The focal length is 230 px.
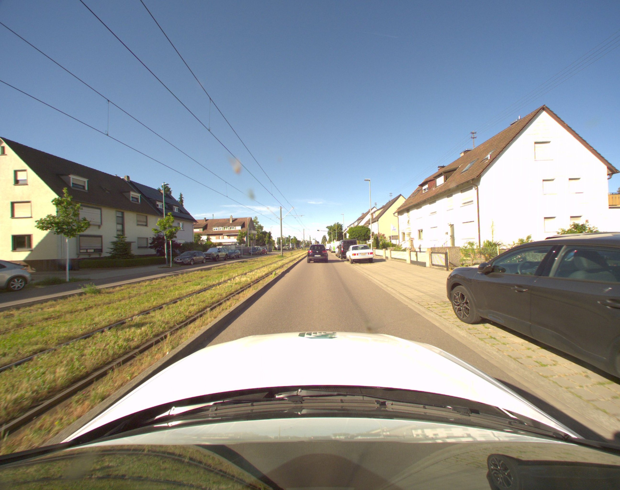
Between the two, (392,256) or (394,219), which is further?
(394,219)

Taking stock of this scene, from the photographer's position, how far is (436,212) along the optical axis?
2344 centimetres

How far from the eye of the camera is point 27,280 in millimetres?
10571

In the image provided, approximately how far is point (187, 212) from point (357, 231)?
30.7 meters

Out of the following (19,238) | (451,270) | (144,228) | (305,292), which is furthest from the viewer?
(144,228)

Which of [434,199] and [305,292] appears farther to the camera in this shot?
[434,199]

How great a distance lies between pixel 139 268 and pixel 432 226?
28.6 meters

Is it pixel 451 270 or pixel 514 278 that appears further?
pixel 451 270

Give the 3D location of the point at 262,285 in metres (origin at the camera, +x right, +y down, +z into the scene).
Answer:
(-1.83, 1.47, 8.24)

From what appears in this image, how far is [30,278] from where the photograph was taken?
418 inches

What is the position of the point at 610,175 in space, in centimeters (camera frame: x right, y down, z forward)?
(2143, -490, 1680)

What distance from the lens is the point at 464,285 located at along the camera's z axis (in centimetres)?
419

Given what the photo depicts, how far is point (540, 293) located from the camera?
2744 millimetres

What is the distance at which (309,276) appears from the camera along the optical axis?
11.0m

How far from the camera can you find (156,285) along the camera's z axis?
979 cm

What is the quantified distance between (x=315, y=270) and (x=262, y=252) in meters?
40.1

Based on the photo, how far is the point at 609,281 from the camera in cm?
212

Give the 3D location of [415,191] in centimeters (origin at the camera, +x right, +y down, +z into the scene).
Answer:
(1498, -769, 3446)

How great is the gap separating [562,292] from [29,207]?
3349 centimetres

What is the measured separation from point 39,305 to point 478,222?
23097 mm

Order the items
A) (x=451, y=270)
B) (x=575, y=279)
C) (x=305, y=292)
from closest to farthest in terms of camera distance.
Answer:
1. (x=575, y=279)
2. (x=451, y=270)
3. (x=305, y=292)

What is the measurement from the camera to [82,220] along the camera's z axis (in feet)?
43.3

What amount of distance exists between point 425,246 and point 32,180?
38.3m
